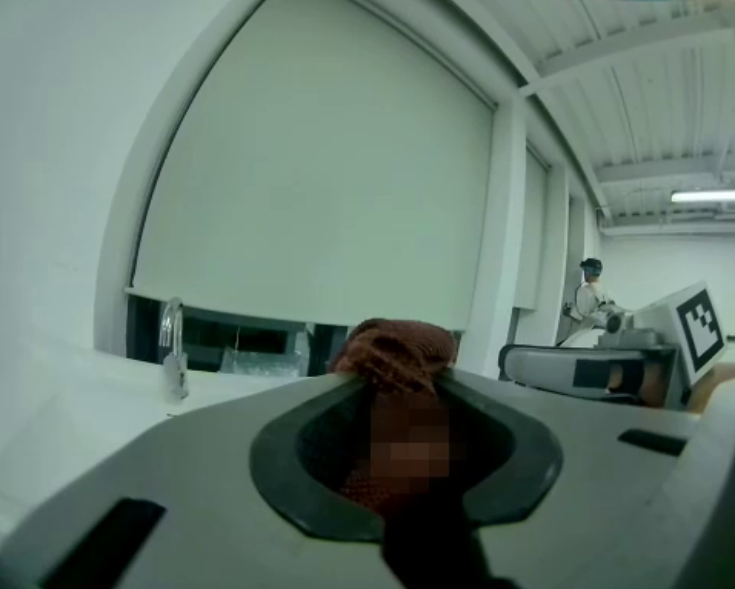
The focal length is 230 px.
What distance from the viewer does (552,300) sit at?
1.705m

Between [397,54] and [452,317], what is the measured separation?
146.4cm

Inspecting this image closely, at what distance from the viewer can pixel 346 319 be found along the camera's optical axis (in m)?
0.936

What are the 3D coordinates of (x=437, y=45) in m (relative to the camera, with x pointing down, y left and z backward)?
(-1.434, -0.369, -0.847)

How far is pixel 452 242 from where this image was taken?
45.62 inches

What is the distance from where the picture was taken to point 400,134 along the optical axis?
0.909 metres

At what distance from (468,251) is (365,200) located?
69.7cm

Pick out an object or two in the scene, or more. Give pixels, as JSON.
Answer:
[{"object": "cloth", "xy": [397, 346]}]

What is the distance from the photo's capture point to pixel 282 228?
2.507ft

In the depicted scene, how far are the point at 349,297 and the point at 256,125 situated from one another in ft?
2.380

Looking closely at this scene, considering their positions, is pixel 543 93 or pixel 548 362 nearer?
pixel 548 362

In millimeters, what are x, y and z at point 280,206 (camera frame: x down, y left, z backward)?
(-293, 305, -747)

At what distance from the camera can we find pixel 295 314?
83.7 centimetres

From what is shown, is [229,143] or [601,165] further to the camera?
[601,165]

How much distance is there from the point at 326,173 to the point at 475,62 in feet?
4.041

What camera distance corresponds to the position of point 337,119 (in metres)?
0.768

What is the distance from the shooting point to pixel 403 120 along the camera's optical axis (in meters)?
0.901

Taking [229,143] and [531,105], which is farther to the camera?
[531,105]
